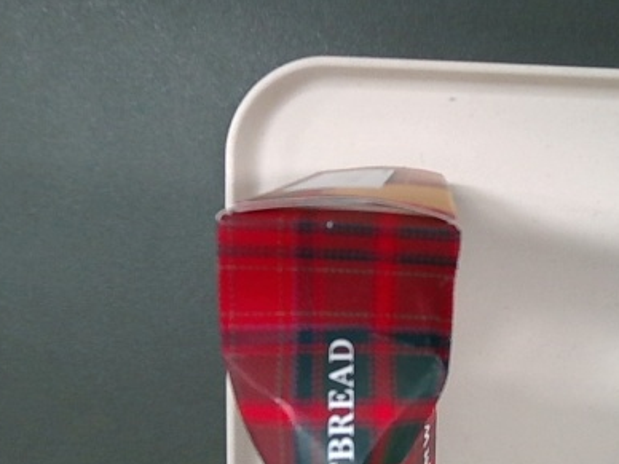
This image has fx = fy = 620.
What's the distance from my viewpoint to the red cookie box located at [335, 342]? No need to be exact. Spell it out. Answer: eleven centimetres
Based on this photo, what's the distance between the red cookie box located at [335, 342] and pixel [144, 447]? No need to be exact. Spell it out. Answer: seventeen centimetres
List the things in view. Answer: a shortbread package, a tray, a dark surface
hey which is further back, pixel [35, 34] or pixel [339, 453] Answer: pixel [35, 34]
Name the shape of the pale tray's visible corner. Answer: rounded
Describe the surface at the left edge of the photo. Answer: plain, dark grey-green surface
